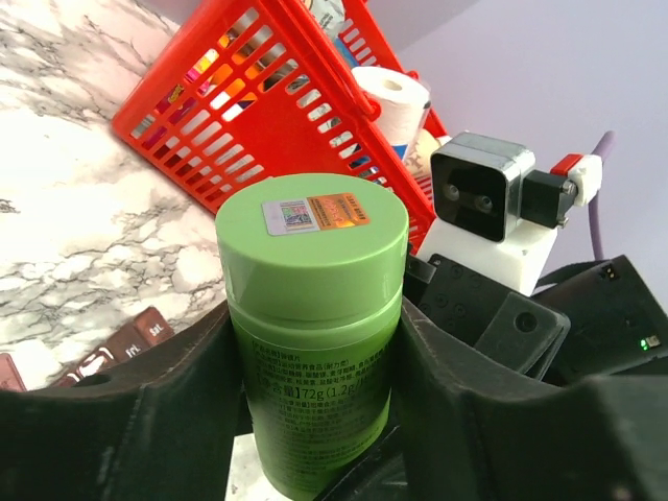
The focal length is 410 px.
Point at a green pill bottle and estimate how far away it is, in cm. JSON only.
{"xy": [311, 244], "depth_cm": 9.3}
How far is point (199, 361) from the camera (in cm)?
9.5
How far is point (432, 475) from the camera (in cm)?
8.5
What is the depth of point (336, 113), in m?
0.357
